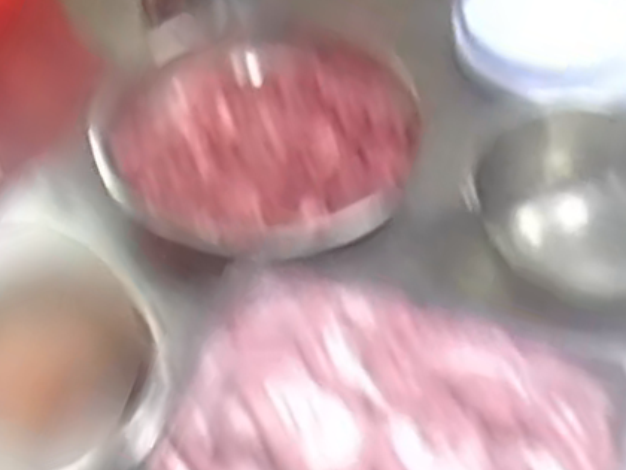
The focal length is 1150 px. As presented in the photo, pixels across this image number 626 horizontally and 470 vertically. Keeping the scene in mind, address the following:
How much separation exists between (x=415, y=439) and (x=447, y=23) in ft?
1.024

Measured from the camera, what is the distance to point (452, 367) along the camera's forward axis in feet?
1.937

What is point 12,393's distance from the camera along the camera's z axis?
2.207 feet

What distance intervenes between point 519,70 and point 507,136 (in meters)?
0.065

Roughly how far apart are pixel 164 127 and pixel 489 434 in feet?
0.946

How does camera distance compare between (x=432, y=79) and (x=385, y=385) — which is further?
(x=432, y=79)

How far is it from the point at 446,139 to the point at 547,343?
152 millimetres

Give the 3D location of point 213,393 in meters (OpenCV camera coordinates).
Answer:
(-0.052, 0.083, 0.604)

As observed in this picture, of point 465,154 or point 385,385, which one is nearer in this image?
point 385,385

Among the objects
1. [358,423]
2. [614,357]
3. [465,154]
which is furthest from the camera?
[465,154]

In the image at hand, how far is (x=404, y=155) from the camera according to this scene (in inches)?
27.73

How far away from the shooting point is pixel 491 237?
0.634 metres

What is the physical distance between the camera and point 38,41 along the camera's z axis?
884 mm

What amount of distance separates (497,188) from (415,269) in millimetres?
94

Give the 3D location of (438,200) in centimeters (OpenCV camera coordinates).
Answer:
(7.5, -2.0, 68.1)

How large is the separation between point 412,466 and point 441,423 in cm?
2.8

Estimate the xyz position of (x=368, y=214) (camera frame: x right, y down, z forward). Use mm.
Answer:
(33, -12, 682)

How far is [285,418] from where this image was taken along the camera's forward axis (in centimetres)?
58.2

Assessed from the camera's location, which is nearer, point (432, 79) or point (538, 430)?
point (538, 430)

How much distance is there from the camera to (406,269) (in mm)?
655

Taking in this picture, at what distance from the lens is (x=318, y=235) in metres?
0.674

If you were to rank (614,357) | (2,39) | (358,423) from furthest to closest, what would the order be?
(2,39), (614,357), (358,423)

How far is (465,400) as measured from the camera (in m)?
0.582
